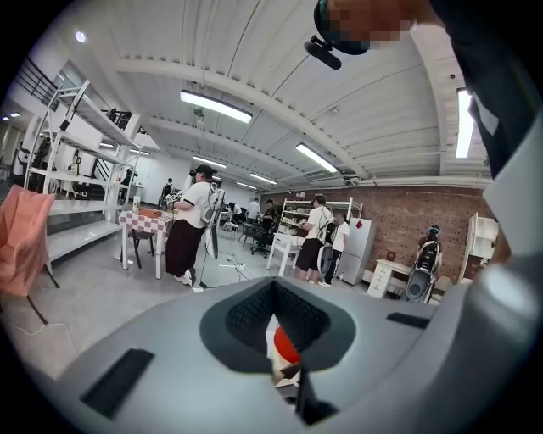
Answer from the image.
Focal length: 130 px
(1) Which has the larger distance to the camera, the spot at (321, 225) or the spot at (205, 219)?
a. the spot at (205, 219)
b. the spot at (321, 225)
Solution: b.
(2) Is the spot at (307, 267) more in the foreground than the spot at (286, 177)?
a. No
b. Yes
Solution: b.
(3) camera-to-spot at (282, 208) minus camera-to-spot at (295, 175)?
a. 1.86 m
b. 0.91 m
Solution: b.
(4) distance camera the spot at (180, 110)
a. 1.20 m
b. 1.78 m
Solution: b.
(5) In the actual world, the spot at (321, 225) is how far from the spot at (180, 110)?
a. 3.44 m
b. 1.66 m
Solution: a.
